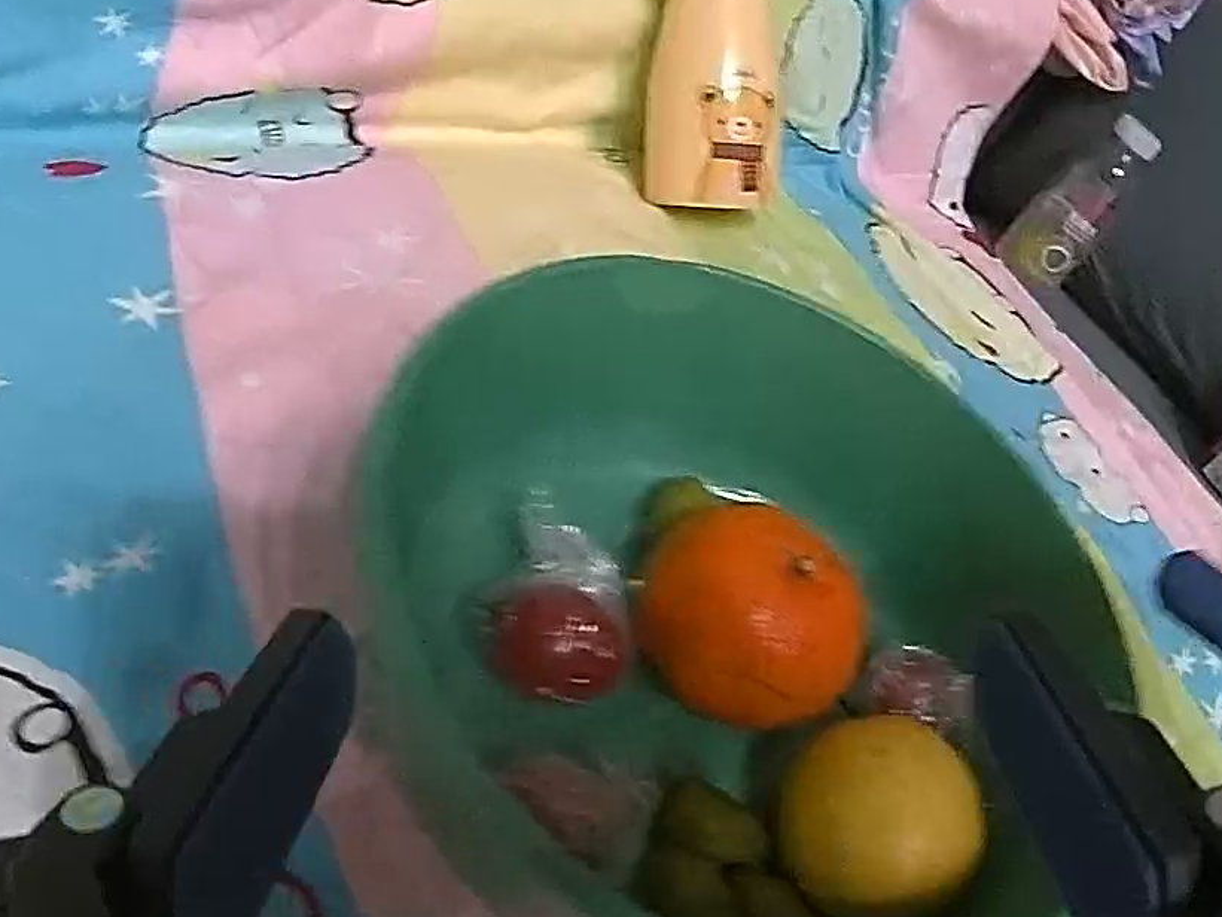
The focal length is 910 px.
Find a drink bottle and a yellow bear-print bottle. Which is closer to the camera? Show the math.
Drink bottle: at (1073, 195), depth ≈ 67.2 cm
Yellow bear-print bottle: at (710, 90), depth ≈ 42.3 cm
Comparison: 42.3 < 67.2
Closer: yellow bear-print bottle
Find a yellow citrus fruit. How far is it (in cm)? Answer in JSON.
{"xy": [880, 818], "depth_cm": 19.4}
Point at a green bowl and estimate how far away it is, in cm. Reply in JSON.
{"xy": [435, 433], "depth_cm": 20.6}
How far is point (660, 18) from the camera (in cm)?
45.4
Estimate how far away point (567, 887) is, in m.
0.127
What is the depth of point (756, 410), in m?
0.296
